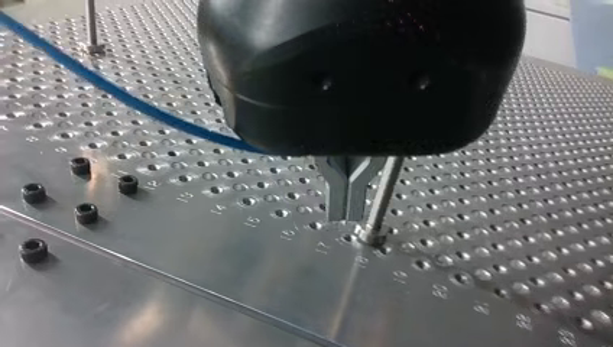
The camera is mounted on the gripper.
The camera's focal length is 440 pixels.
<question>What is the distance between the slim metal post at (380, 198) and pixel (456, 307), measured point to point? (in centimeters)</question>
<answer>6.3</answer>
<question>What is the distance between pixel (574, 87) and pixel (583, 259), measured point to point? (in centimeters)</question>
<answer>46.3</answer>
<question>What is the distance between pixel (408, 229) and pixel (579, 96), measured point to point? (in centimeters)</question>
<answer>47.4</answer>
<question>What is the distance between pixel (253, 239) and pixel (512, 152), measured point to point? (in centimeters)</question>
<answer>26.4</answer>
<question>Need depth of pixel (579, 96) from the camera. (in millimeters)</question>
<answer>593</answer>
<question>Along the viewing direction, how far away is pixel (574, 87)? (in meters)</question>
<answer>0.630</answer>
